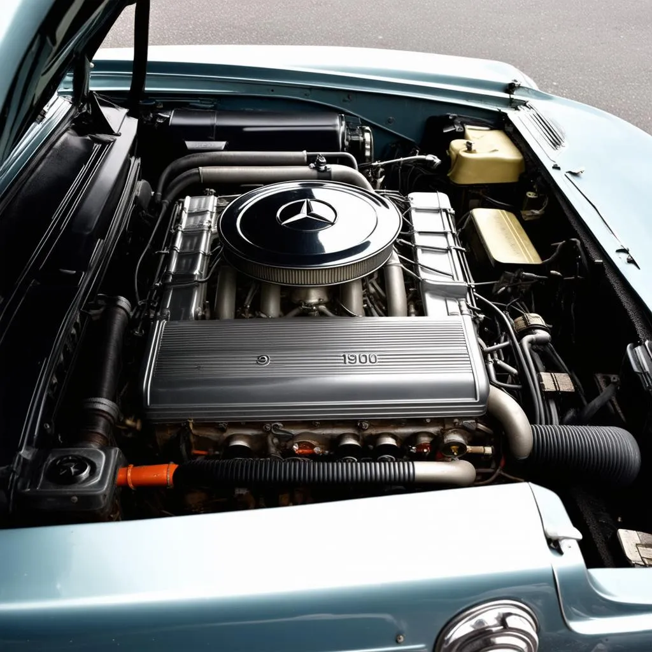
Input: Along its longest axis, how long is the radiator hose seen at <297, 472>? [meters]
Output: around 0.59 metres
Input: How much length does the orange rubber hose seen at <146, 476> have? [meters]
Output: About 0.09 metres, I think.
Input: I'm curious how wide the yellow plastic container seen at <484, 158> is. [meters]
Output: Somewhere near 0.19 metres.
